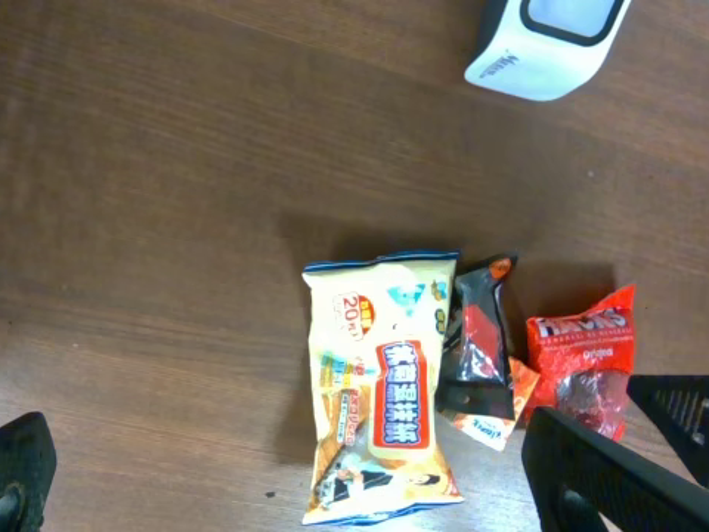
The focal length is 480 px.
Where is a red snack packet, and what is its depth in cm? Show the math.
Location: (581, 345)
Edges: (529, 359), (633, 363)
Size in pixels = √((633 − 529)² + (363 − 359)²) = 104 px
True size ≈ 8.6 cm
Depth = focal length × true size ÷ size in pixels = 480 × 8.6 ÷ 104 = 39.7 cm
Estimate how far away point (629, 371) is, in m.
0.408
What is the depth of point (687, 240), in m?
0.449
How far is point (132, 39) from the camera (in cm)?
37.0
